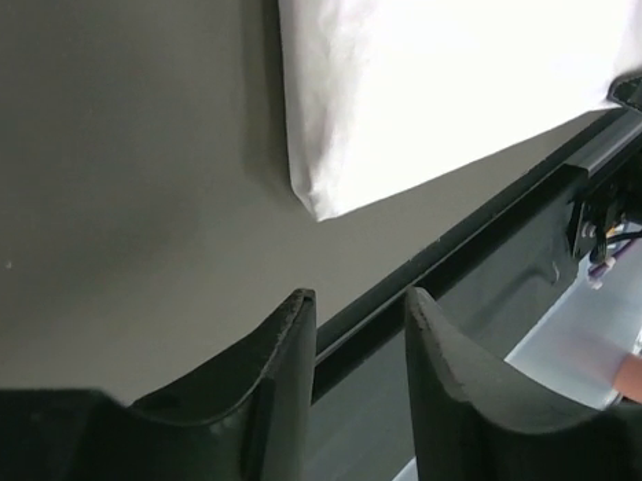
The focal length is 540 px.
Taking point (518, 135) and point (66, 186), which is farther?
point (518, 135)

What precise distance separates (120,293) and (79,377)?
28 millimetres

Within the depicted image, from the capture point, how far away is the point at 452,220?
282mm

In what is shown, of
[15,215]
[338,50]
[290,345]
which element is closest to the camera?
[290,345]

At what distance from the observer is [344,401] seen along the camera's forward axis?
270 mm

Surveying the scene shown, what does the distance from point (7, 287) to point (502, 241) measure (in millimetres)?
276

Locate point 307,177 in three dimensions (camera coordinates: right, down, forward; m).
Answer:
(-0.004, -0.020, 0.170)

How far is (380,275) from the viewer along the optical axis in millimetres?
254

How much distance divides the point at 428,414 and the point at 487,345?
30.2cm

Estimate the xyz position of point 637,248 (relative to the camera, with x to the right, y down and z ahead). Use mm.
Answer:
(366, 9, 596)

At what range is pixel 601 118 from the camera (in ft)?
1.259

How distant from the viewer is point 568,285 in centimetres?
44.9

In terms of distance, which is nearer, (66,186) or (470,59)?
(66,186)

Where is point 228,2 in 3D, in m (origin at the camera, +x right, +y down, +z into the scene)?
(-0.025, -0.066, 0.148)

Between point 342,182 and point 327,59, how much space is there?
4.3 centimetres

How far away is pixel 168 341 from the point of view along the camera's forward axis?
181mm

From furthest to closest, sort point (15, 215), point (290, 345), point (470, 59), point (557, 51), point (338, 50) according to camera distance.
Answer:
point (557, 51) > point (470, 59) > point (338, 50) > point (15, 215) > point (290, 345)

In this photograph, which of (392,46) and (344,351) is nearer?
(392,46)

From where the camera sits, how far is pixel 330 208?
0.181m

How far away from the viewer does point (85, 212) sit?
14.5 cm

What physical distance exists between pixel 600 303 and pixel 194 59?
54.9 cm

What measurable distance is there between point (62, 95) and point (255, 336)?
7.5cm

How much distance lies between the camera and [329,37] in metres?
0.147
